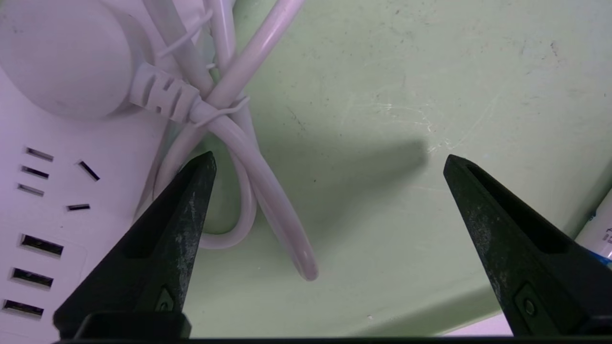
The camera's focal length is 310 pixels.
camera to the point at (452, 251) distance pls Around 15.2 cm.
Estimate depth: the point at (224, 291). Around 14.7 cm.
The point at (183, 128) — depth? Around 9.7 cm.
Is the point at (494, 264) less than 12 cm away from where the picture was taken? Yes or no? Yes.
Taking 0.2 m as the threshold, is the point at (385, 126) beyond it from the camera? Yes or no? No.
